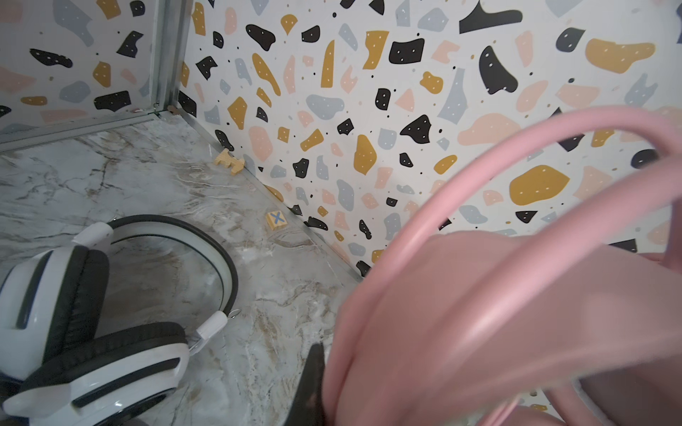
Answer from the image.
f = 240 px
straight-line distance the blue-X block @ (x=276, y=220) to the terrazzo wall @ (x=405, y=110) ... 27.6cm
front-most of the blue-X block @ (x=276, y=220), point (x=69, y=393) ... point (x=69, y=393)
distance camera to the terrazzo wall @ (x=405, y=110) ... 35.3cm
